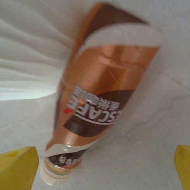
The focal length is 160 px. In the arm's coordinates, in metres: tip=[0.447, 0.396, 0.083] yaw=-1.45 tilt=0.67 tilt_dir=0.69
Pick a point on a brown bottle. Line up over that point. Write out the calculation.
Brown bottle: pixel (101, 91)
Where the gripper would land: (131, 137)
Offset right in the image ≈ -0.004 m
Offset up in the image ≈ 0.039 m
Image right, in the arm's axes = (cos(yaw), sin(yaw)) = (cos(-1.45), sin(-1.45)) = (0.121, -0.993)
Image up, in the arm's axes = (-sin(yaw), cos(yaw)) = (0.993, 0.121)
Move = offset right × image right + offset up × image up = -0.004 × (0.121, -0.993) + 0.039 × (0.993, 0.121) = (0.038, 0.009) m
New position = tip + move = (0.447, 0.396) + (0.038, 0.009) = (0.485, 0.405) m
Distance to move = √(0.038² + 0.009²) = 0.039 m
Lined up already (within 0.02 m)? 0.039 ≥ 0.02, so no
